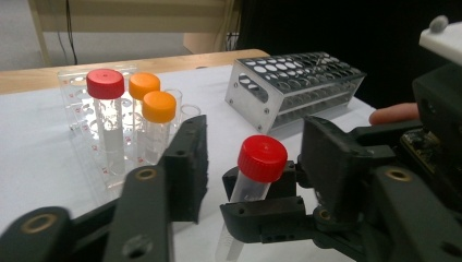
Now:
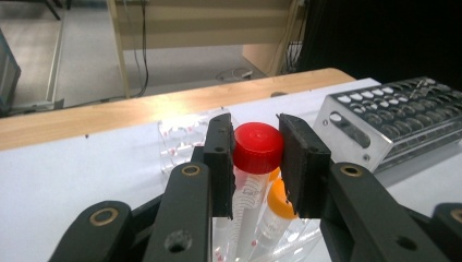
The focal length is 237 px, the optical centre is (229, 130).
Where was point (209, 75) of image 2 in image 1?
hidden
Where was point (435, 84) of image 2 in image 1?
[329, 57]
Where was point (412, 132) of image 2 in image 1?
[301, 87]
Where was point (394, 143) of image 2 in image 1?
[285, 95]
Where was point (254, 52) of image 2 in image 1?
[195, 43]
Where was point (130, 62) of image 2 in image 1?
[54, 48]
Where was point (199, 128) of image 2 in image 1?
hidden
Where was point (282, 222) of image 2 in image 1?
[156, 128]
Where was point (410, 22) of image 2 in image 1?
[325, 15]
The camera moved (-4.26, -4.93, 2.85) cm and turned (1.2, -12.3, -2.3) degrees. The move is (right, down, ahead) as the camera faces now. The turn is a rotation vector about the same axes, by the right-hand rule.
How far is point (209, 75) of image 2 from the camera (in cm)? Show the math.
In image 1: hidden, so can't triangulate
Depth: about 195.6 cm
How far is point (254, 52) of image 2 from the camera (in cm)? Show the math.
In image 1: (195, 43)
Lens distortion: small
With the camera's turn undone = (195, 43) rotated by (-1.2, 12.3, 2.3) degrees = (250, 49)
Shift in x = 250 - 254 = -4 px, too small to triangulate
Depth: about 217.1 cm
